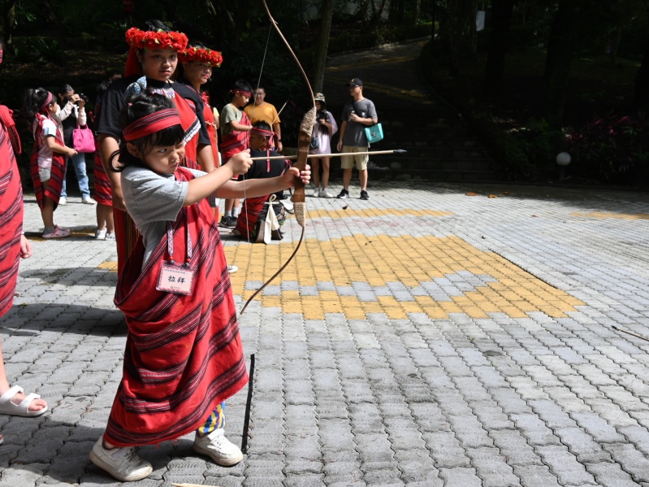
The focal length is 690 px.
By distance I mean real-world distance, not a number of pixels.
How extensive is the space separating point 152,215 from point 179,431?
893 mm

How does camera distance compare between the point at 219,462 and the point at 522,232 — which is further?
the point at 522,232

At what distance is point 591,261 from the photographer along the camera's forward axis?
771 centimetres

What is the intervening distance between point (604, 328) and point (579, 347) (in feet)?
1.86

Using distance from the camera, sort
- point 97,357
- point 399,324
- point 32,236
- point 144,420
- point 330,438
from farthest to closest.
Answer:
point 32,236, point 399,324, point 97,357, point 330,438, point 144,420

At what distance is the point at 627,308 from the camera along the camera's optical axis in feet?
19.2

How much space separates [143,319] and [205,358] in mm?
324

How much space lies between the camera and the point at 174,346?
2829 mm

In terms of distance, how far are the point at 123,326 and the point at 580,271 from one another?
15.3 ft

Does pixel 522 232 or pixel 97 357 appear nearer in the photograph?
pixel 97 357

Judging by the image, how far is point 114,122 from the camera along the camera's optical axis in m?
4.24

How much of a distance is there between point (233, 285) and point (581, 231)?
564cm

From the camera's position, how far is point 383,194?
13.7 metres

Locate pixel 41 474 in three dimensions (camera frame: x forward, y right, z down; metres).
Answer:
(3.06, -1.23, 1.00)

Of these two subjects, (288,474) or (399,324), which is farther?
(399,324)

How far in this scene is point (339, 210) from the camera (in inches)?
451

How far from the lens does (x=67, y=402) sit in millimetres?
3837

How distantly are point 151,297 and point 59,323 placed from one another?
284 cm

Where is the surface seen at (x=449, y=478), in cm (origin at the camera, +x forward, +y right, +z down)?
(307, 56, 105)

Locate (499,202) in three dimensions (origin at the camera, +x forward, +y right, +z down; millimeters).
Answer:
(12646, 3232, -752)

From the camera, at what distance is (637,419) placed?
3.68 meters

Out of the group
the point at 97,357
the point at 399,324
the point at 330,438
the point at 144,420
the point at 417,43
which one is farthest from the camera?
the point at 417,43

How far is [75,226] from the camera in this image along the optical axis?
31.7 ft
